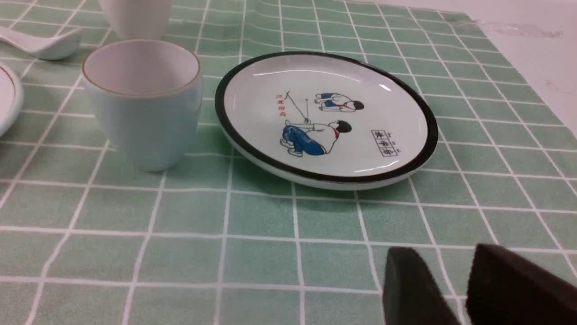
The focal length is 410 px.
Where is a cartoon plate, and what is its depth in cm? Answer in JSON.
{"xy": [323, 118], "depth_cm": 36.8}
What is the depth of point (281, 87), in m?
0.394
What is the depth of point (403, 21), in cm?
57.1
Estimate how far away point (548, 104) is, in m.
0.454
